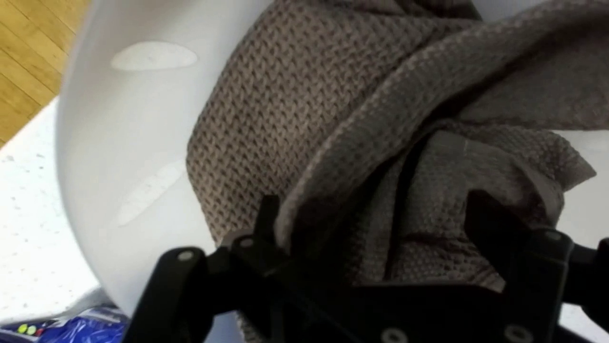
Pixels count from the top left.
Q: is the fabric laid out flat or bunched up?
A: Bunched up
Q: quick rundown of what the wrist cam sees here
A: A grey-brown textured cloth sits in a white plastic container with slots in its side, and black gripper parts reach in from the bottom edge. On the left there's a speckled white surface, with some wooden flooring at the top left. A shiny blue item, possibly packaging, pokes in at the bottom left corner.
Q: How do the spot at pixel (524, 115) and the spot at pixel (472, 41) compare, which is closer to the camera?
A: the spot at pixel (472, 41)
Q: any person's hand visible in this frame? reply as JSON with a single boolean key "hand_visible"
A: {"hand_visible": false}
Q: How far away from the viewer does the spot at pixel (574, 250) sit, in inches?
A: around 4.6 inches
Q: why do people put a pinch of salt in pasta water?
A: It seasons the pasta as it cooks, so it doesn't taste bland.
Q: Say the depth of the cloth at (305, 95). (Unit: inches)
A: around 5.7 inches
